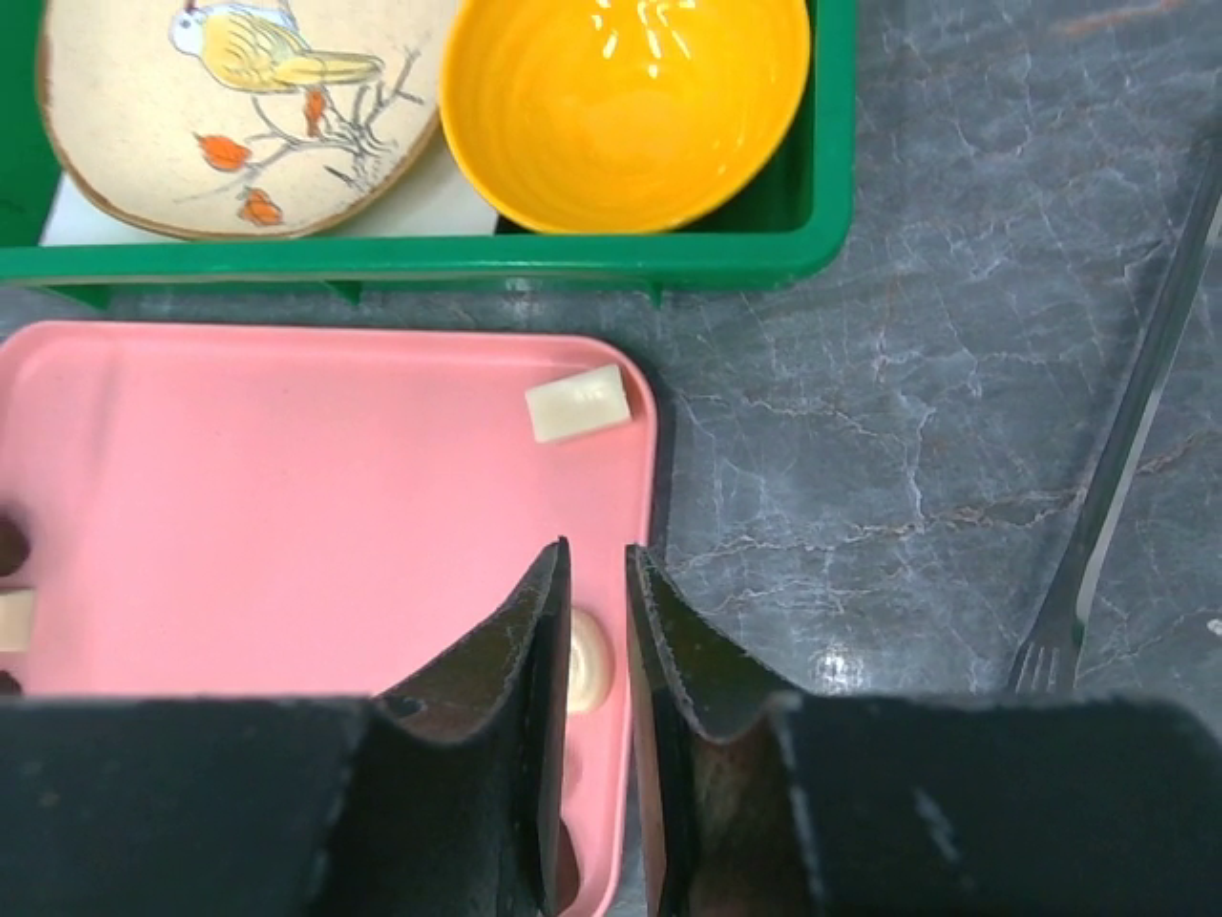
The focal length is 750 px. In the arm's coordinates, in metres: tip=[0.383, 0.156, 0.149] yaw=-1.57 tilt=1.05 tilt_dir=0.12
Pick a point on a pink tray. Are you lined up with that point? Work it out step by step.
Pink tray: at (239, 497)
Going straight down, the gripper lands at: (672, 576)
Gap right in the picture ≈ -0.181 m
Gap up in the picture ≈ 0.033 m
Picture right, in the arm's axes = (cos(yaw), sin(yaw)) = (cos(-1.57), sin(-1.57)) = (0.001, -1.000)
Picture up, in the arm's axes = (-sin(yaw), cos(yaw)) = (1.000, 0.001)
Move = gap right × picture right + gap up × picture up = -0.181 × (0.001, -1.000) + 0.033 × (1.000, 0.001) = (0.033, 0.181) m
Goal = tip + move = (0.383, 0.156) + (0.033, 0.181) = (0.416, 0.337) m
Distance to move = √(0.033² + 0.181²) = 0.184 m
Lined up (within 0.02 m)? 0.184 ≥ 0.02, so no
